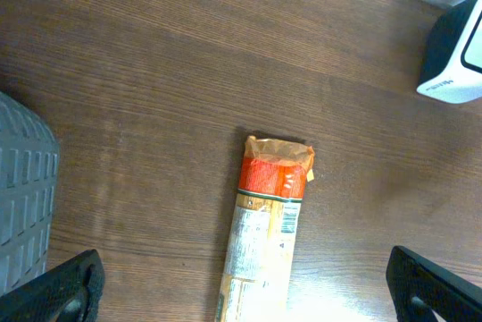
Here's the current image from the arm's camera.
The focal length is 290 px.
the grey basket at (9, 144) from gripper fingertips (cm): 18.5
